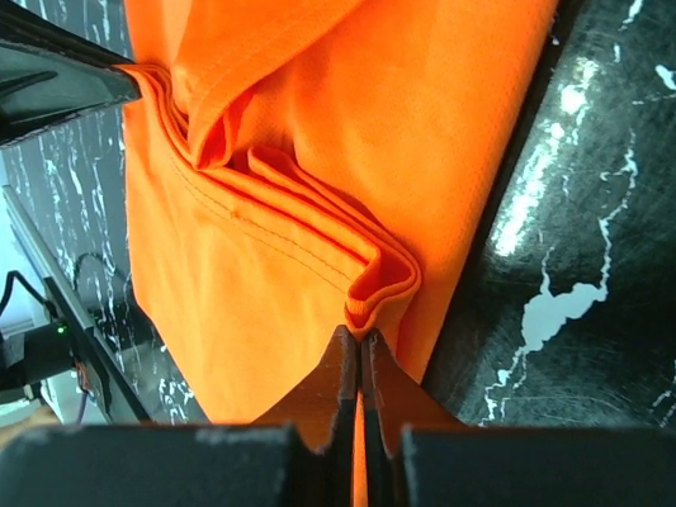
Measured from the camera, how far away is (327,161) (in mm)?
164

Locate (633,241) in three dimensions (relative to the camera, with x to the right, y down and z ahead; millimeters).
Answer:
(66, -3, 106)

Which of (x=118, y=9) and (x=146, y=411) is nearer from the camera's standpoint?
(x=118, y=9)

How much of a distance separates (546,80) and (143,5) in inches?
7.70

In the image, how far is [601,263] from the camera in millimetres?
113

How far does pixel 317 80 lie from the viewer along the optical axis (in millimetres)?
160

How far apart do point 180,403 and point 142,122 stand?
22.8cm

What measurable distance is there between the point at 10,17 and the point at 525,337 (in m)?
0.260

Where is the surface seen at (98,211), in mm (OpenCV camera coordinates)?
(-197, -35, 420)

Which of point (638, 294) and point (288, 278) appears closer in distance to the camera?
point (638, 294)

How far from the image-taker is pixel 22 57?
22.9 centimetres

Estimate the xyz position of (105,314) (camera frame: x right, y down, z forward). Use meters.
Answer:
(-0.230, 0.061, 0.502)

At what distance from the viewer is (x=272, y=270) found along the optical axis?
0.637ft

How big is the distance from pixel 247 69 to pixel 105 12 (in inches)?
7.53

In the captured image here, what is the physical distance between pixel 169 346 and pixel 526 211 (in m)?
0.245

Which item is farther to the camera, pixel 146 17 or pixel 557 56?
pixel 146 17

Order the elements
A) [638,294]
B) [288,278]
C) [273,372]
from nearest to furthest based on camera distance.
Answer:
[638,294] < [288,278] < [273,372]

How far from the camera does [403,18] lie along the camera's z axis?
130mm

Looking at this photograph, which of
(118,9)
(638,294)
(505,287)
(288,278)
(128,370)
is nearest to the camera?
(638,294)

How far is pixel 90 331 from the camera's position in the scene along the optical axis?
57.3 cm

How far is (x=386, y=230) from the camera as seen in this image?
0.154 m

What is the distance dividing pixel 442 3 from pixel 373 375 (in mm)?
89

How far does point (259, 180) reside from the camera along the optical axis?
18.2 centimetres
